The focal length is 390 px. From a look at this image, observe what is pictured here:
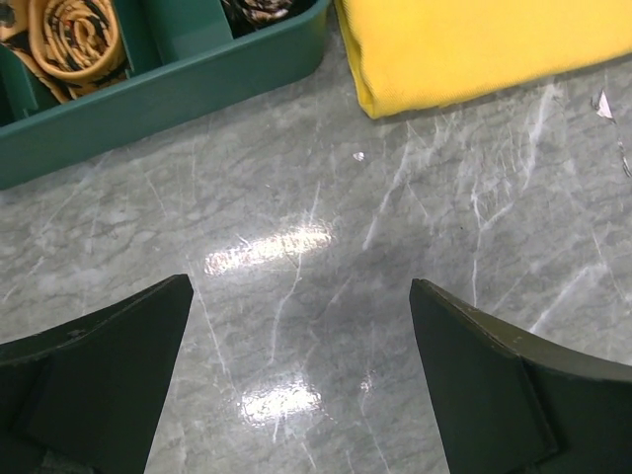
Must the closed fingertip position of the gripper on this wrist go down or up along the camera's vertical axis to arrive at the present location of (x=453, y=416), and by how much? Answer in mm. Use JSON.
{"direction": "down", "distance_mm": 29}

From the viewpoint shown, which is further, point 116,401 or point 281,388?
point 281,388

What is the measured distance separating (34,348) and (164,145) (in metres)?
0.231

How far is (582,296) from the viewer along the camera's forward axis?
267 mm

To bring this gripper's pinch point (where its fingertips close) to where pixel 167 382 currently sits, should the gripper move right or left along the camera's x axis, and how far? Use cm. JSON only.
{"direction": "left", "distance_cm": 4.3}

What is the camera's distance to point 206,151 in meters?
0.282

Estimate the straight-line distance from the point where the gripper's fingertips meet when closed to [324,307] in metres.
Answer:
0.129

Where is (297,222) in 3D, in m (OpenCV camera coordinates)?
(-0.012, -0.012, 0.277)

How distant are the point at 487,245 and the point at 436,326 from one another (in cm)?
17.7

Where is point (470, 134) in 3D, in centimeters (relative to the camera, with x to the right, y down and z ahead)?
(11.1, -7.5, 27.4)

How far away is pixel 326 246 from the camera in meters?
0.276

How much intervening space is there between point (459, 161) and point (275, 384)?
0.675 feet

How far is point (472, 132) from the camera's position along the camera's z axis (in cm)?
27.4

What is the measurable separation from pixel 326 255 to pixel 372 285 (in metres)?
0.039

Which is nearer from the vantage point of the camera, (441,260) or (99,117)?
(99,117)

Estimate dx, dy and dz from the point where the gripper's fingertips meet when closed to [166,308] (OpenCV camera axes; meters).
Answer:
(-0.043, 0.005, -0.023)

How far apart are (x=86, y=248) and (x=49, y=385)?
243 millimetres

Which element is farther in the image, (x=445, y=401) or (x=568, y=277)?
(x=568, y=277)

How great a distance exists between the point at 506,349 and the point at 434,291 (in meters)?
0.044

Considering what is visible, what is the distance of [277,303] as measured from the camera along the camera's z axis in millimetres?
275

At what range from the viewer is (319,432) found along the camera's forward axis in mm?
270

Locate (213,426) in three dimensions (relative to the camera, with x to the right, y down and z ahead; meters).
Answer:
(-0.072, 0.133, 0.274)

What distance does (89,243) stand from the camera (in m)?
0.283

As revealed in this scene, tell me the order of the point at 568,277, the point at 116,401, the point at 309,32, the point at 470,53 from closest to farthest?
the point at 116,401 < the point at 309,32 < the point at 470,53 < the point at 568,277

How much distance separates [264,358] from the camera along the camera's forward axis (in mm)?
274

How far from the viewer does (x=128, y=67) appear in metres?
0.229

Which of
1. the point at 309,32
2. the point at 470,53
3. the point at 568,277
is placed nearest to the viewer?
the point at 309,32
